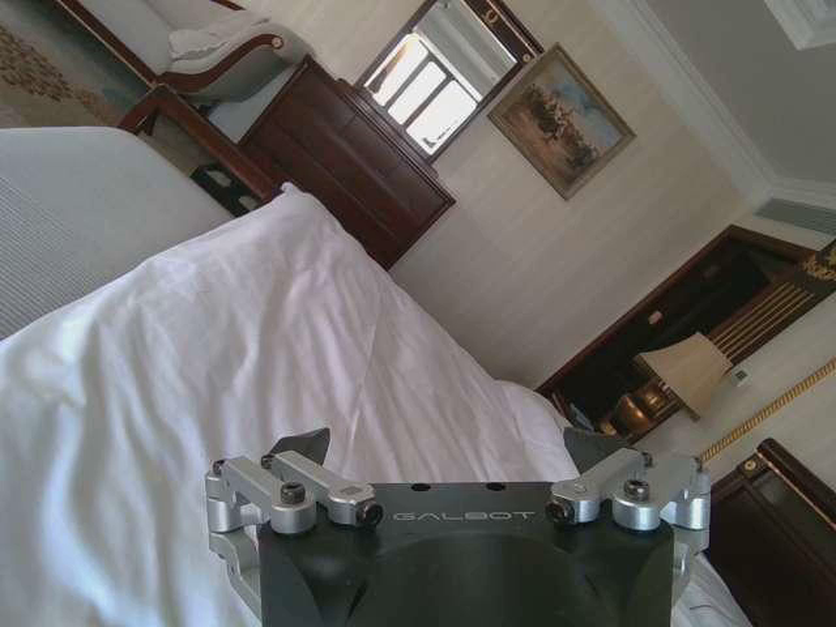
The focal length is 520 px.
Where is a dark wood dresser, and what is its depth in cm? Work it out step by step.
Location: (320, 140)
Edges: (275, 97), (419, 237)
Apparent size = √((419 − 275)² + (237 − 97)²) = 201 px
Real size ≈ 114.0 cm
Distance from the camera = focal length × real size / apparent size = 520 × 114.0 / 201 = 294.9 cm
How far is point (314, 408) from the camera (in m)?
0.80
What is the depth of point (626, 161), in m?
3.48
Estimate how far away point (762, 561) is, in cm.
197.8
